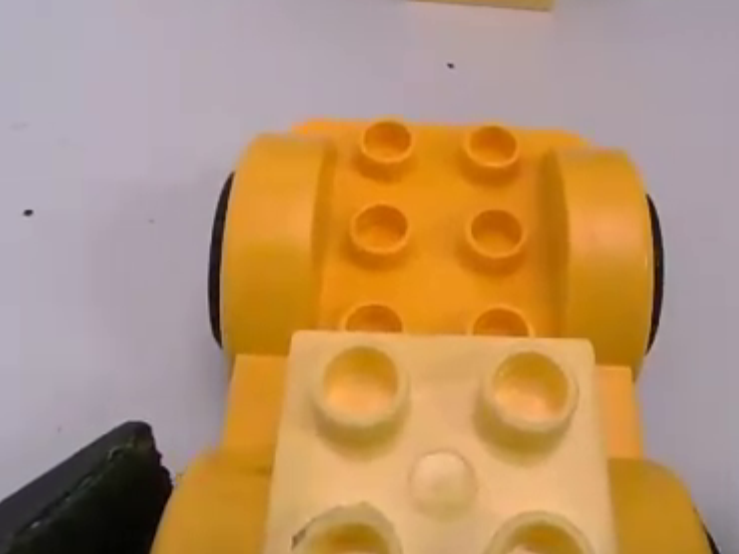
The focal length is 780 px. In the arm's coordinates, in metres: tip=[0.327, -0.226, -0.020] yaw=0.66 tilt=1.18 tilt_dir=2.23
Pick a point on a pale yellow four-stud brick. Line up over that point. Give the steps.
Pale yellow four-stud brick: at (440, 489)
Going straight down, the gripper lands at: (456, 469)
Gap right in the image ≈ -0.002 m
Gap up in the image ≈ -0.010 m
Image right, in the arm's axes = (cos(yaw), sin(yaw)) = (cos(0.66), sin(0.66)) = (0.790, 0.613)
Image up, in the arm's axes = (-sin(yaw), cos(yaw)) = (-0.613, 0.790)
Move = gap right × image right + gap up × image up = -0.002 × (0.790, 0.613) + (-0.010) × (-0.613, 0.790) = (0.005, -0.009) m
Goal = tip + move = (0.327, -0.226) + (0.005, -0.009) = (0.332, -0.235) m
Length of the move = √(0.005² + (-0.009)²) = 0.010 m
Lined up before moving (within 0.02 m)? 0.010 < 0.02, so yes
